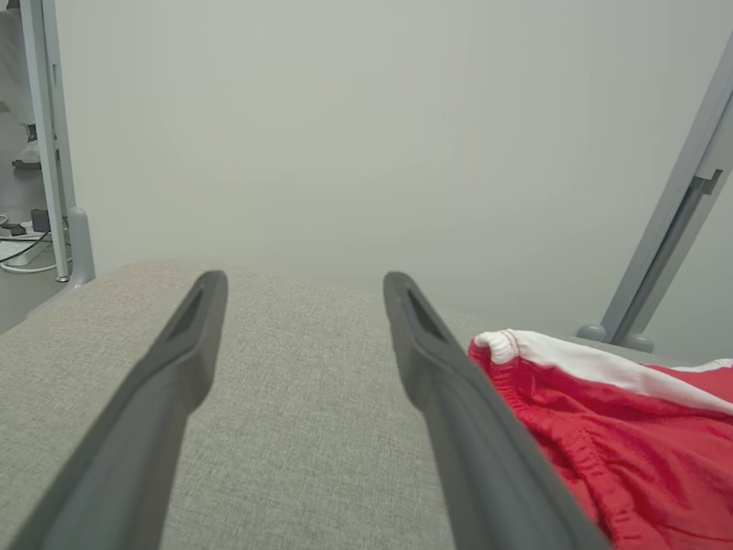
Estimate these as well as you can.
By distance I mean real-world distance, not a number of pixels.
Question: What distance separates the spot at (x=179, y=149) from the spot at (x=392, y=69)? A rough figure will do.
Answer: About 38 cm.

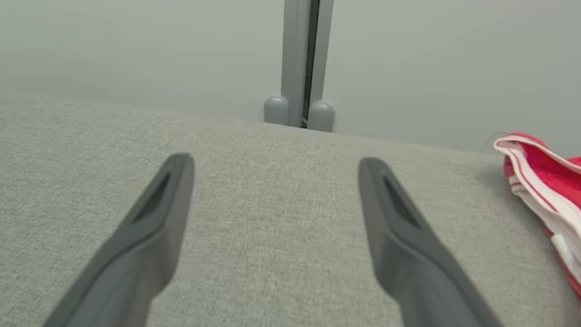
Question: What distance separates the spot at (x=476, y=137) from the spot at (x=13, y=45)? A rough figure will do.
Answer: About 76 cm.

